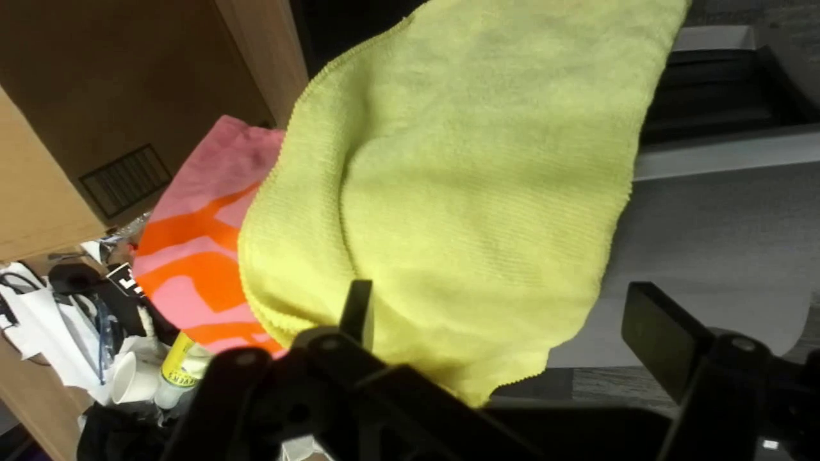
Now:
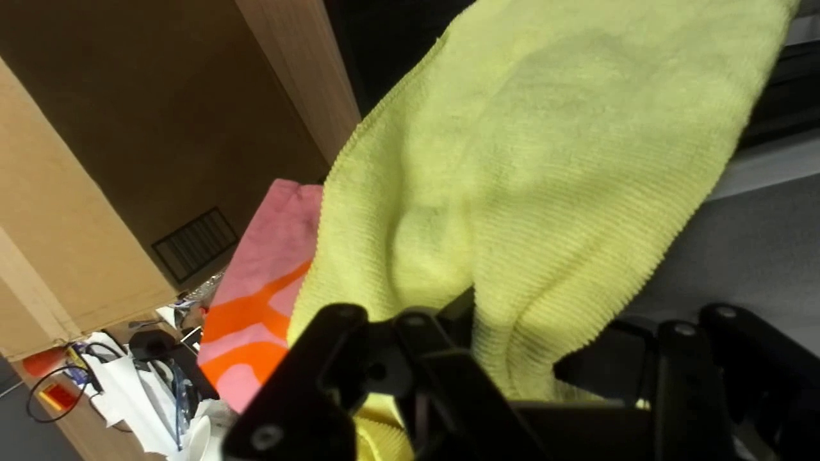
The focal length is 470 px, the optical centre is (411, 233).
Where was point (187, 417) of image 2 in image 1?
[111, 353]
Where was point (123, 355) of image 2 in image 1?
[41, 287]
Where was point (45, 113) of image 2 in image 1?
out of view
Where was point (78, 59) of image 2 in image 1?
out of view
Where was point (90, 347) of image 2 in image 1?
[3, 277]
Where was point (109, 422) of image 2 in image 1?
[24, 355]
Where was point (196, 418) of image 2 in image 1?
[121, 353]
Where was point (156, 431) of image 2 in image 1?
[77, 365]
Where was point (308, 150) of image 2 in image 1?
[250, 94]
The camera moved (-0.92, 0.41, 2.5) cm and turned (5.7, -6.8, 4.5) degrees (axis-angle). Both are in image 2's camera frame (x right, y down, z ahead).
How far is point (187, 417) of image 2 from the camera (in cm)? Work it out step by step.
Same point in image 1: (111, 353)
Lens distortion: small
Corrected for the turn = (111, 353) rotated by (-5.7, 6.8, -4.5) degrees = (188, 415)
Parallax in y = 415 − 417 = -2 px, too small to triangulate
Depth ≈ 95.4 cm
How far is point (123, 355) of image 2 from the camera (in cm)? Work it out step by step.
Same point in image 1: (41, 287)
Lens distortion: small
Corrected for the turn = (41, 287) rotated by (-5.7, 6.8, -4.5) degrees = (125, 354)
Parallax in x = 125 − 123 = 2 px, too small to triangulate
Depth ≈ 99.7 cm
